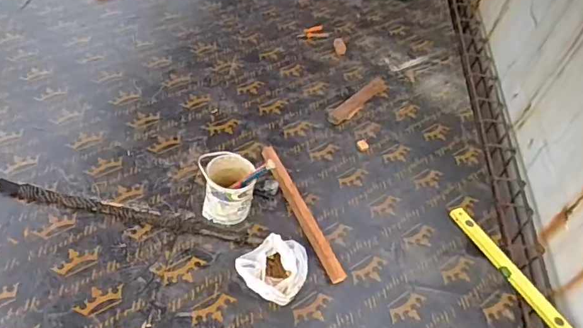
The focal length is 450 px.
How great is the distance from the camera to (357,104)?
239.4 cm

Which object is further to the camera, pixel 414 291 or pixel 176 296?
pixel 414 291

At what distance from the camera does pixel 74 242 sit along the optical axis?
1515 mm

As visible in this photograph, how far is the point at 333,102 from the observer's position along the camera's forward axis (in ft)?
7.819

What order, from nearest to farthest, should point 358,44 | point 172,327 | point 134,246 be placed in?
point 172,327 < point 134,246 < point 358,44

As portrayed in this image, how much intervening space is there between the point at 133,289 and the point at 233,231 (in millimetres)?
427

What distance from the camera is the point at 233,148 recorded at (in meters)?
2.022

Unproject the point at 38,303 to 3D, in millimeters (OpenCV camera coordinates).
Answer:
(-817, 448, 1329)

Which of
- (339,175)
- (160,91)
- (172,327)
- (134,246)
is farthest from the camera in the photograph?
(160,91)

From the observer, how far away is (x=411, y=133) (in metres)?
2.331

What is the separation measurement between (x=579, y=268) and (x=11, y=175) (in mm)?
2190

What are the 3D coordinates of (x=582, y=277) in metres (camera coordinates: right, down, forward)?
(1.019, 0.414, 1.723)

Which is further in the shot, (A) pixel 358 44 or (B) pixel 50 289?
(A) pixel 358 44

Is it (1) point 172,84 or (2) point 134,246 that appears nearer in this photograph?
(2) point 134,246

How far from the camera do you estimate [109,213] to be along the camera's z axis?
162.5 cm

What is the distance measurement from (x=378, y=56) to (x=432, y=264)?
4.732 feet

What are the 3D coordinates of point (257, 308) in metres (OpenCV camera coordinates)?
(-0.115, 0.484, 1.466)

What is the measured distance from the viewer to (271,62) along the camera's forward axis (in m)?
2.582

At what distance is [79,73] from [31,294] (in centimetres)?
124.8

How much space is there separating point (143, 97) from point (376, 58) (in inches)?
53.83

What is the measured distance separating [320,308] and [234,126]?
97.0 centimetres

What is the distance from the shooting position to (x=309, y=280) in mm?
1559

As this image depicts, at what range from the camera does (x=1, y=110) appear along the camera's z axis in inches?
75.96
